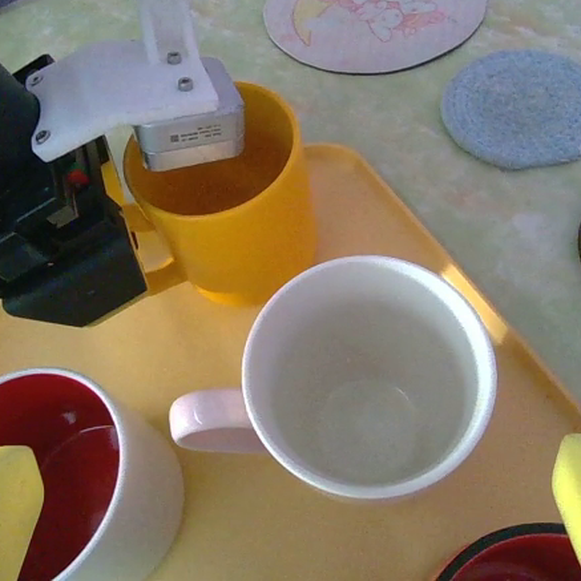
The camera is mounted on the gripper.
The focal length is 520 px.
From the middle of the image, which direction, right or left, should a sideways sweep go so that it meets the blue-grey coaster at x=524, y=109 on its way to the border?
Right.
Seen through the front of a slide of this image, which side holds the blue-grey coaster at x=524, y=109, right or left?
Right.
